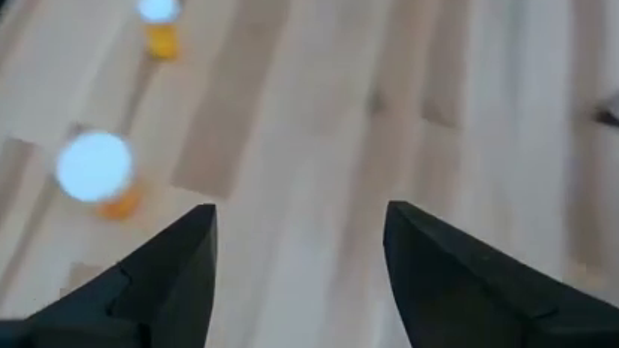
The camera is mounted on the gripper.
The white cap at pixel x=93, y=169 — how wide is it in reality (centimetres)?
approx. 4.5 cm
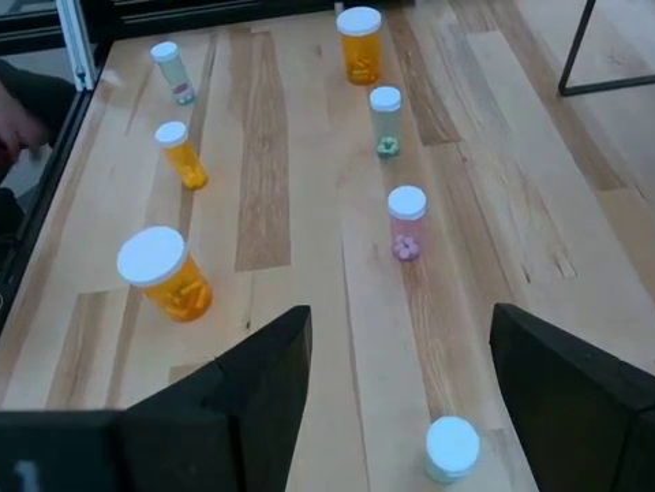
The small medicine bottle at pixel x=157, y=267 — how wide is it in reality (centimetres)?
approx. 4.1 cm
